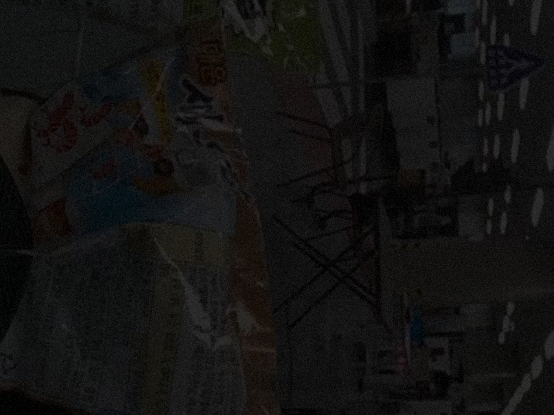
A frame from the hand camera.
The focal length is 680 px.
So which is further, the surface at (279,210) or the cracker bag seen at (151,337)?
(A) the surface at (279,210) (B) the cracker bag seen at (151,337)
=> A
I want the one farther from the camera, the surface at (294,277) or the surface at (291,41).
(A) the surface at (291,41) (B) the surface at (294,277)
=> B
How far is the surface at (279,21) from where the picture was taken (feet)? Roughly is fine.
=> 1 ft.
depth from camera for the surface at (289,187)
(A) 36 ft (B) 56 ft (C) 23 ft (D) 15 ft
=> D
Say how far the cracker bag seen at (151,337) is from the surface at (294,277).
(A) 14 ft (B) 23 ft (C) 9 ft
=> A
